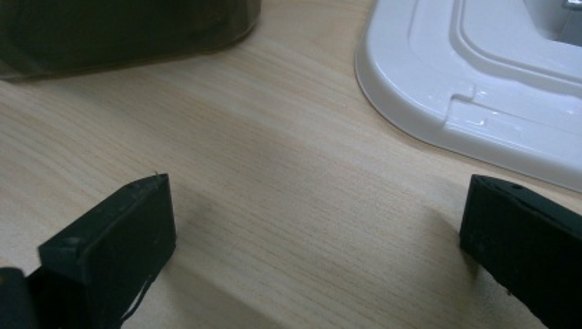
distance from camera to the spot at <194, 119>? 11.9 cm, roughly.
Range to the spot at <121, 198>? Roughly 6.8 cm.
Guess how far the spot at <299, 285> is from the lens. I'd estimate 9.1 cm.
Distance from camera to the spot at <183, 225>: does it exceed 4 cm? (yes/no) yes
